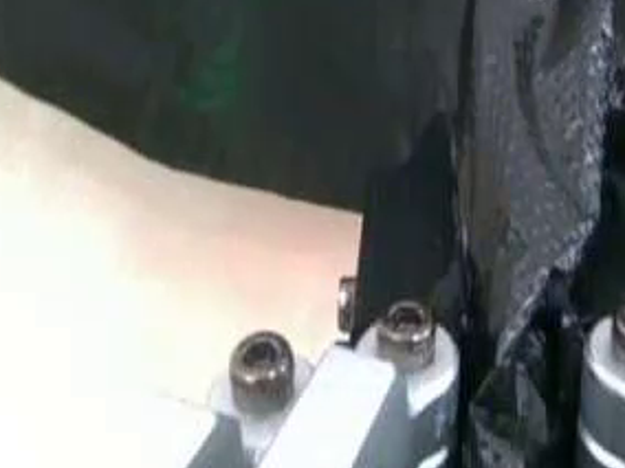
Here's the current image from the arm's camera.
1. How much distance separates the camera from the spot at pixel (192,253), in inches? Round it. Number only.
15
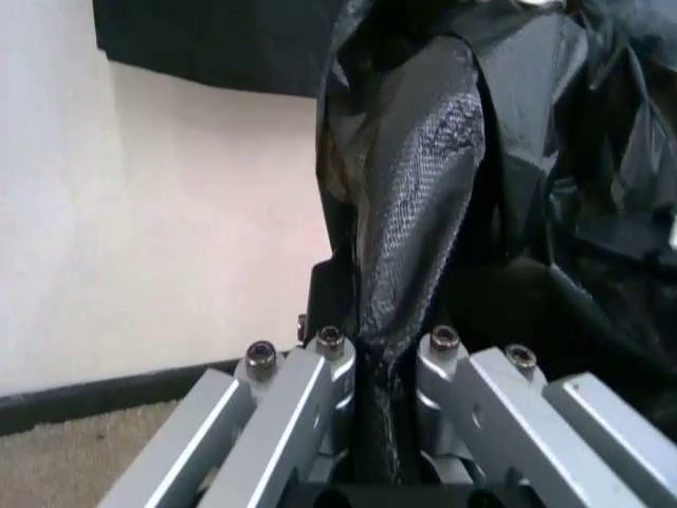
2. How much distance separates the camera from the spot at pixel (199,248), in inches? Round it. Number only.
18
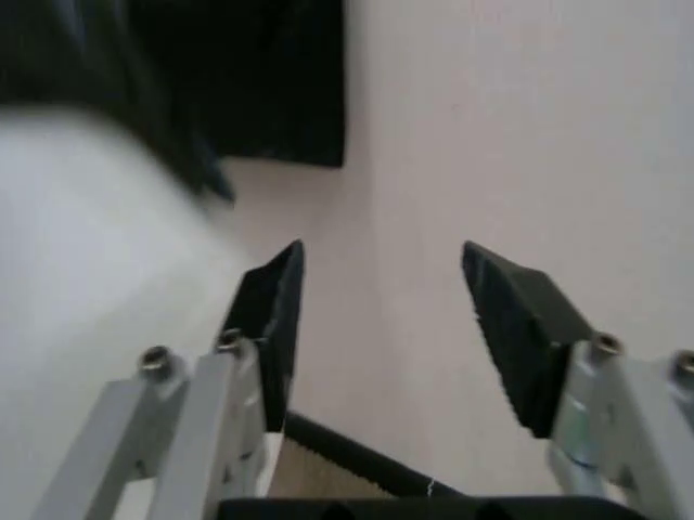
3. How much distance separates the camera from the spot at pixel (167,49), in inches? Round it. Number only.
14
